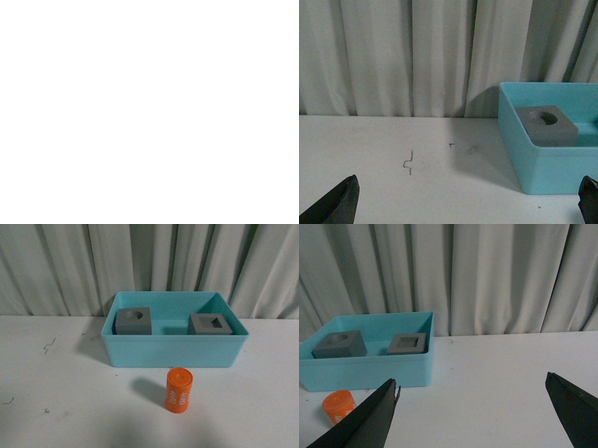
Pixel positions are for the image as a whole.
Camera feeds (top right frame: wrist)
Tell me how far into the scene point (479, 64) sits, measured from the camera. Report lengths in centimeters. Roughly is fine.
about 57 cm
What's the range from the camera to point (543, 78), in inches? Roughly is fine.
about 24 in
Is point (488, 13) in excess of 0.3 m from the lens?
yes
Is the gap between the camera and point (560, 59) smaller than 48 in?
yes
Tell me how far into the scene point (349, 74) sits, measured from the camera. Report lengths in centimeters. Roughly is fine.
about 59 cm
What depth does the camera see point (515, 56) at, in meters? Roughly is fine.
about 0.57 m
